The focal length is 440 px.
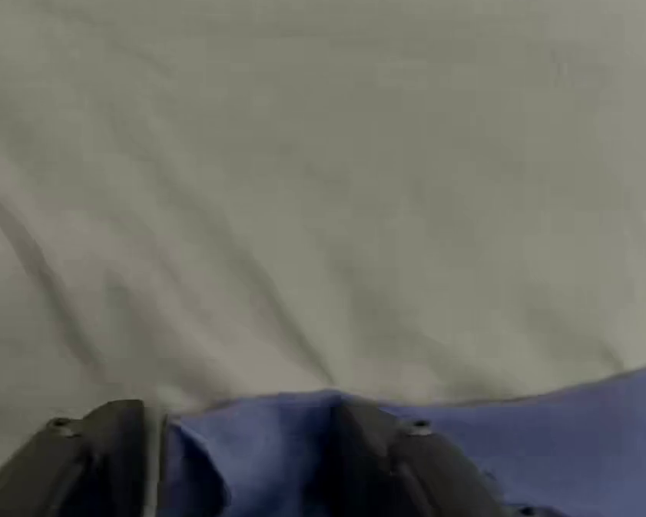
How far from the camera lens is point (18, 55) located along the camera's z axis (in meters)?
0.127

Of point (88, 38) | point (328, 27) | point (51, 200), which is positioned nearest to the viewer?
point (51, 200)

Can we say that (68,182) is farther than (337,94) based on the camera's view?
No

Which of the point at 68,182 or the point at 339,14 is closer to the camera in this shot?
the point at 68,182

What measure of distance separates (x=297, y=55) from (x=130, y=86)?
2.53 inches

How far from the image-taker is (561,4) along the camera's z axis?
0.744 ft

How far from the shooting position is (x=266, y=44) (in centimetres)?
15.4

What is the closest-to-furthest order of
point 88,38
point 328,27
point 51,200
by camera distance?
point 51,200 < point 88,38 < point 328,27

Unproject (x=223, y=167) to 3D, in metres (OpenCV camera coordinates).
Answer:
(-0.031, -0.029, 0.134)

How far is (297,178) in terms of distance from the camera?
0.466 feet

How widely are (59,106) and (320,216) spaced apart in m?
0.098

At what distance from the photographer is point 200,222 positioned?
0.421ft

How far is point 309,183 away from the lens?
0.143 m

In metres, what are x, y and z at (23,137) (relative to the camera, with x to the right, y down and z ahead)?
(-0.098, -0.039, 0.117)

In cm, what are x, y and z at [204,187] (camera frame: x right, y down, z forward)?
(-3.6, -2.2, 13.1)

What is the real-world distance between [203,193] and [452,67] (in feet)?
0.394

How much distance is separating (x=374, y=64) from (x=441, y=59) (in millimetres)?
34

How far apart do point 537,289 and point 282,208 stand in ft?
0.361

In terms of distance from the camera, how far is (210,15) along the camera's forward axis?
0.154m

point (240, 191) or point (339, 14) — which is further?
point (339, 14)

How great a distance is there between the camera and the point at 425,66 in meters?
0.169

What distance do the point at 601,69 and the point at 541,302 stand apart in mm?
147

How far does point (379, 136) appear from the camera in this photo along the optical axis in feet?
0.504
